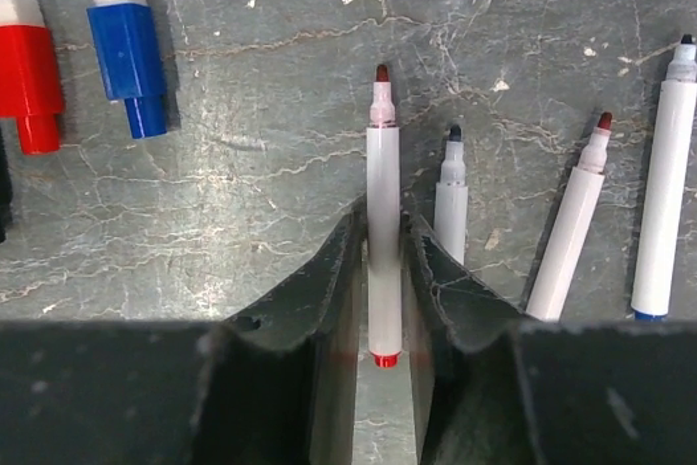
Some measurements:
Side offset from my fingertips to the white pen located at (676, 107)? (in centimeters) Estimate: 8.0 centimeters to the right.
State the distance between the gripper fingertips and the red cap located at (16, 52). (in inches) 4.2 inches away.
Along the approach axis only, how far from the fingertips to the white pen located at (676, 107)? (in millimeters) About 20 millimeters, forward only.
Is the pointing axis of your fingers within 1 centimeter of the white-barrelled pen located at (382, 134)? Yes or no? No
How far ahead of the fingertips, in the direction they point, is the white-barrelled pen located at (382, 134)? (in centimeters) 1.4 centimeters from the fingertips.
